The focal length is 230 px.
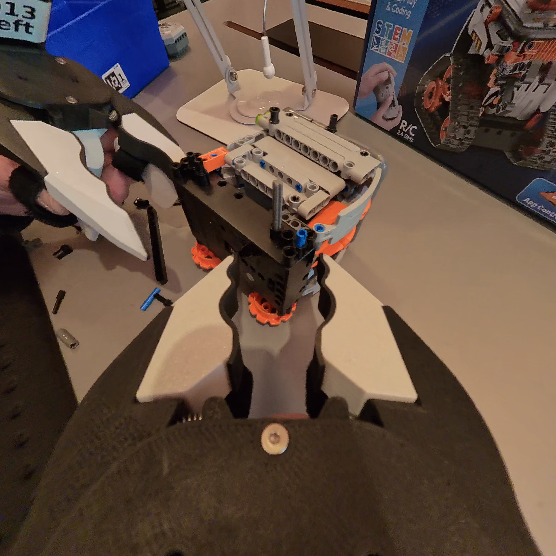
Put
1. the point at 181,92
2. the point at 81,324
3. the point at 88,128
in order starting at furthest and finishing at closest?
1. the point at 181,92
2. the point at 81,324
3. the point at 88,128

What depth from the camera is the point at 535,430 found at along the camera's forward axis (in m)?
0.152

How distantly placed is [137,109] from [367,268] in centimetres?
23.8

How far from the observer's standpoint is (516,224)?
0.726ft

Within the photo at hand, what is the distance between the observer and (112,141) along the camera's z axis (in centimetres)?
19.8

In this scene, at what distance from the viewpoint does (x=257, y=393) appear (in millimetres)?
178

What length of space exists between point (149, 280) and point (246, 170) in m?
0.158

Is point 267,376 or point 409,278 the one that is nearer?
point 267,376

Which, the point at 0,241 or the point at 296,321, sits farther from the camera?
the point at 0,241

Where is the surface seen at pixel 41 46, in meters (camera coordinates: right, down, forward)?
(-0.163, -0.160, 0.161)

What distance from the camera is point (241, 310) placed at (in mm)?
209

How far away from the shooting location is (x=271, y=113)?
0.151 meters

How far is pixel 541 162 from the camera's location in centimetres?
19.5

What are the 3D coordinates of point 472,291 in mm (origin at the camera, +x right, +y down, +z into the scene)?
(164, 11, 197)

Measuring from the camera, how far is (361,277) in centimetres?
21.3

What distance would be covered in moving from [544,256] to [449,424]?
25.0 cm

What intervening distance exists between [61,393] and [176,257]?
14.2 centimetres
